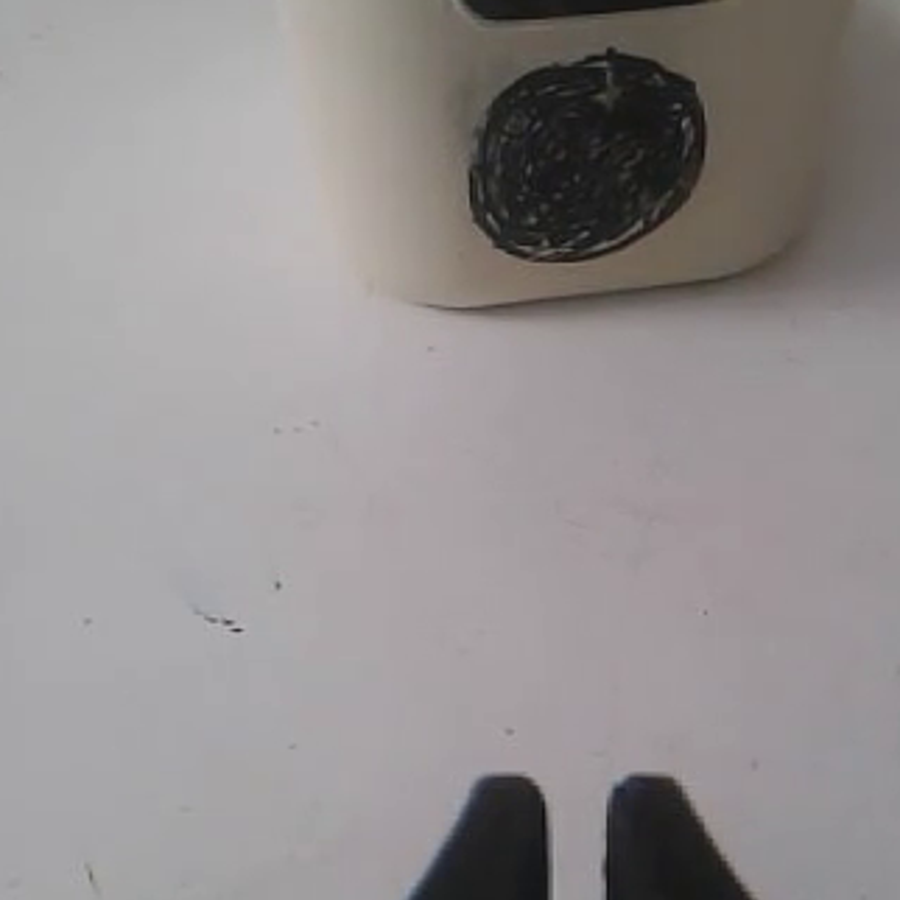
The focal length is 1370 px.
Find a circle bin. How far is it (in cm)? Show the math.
Pixel: (786, 96)
Edge pixels: (306, 104), (828, 104)
Size in the image = 828 - 306 = 522 px
Real size: about 14.5 cm
Distance = focal length * real size / size in the image = 1370 * 14.5 / 522 = 38.1 cm
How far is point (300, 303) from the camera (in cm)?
42.1
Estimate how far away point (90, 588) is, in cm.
32.7
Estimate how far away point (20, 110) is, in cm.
51.7
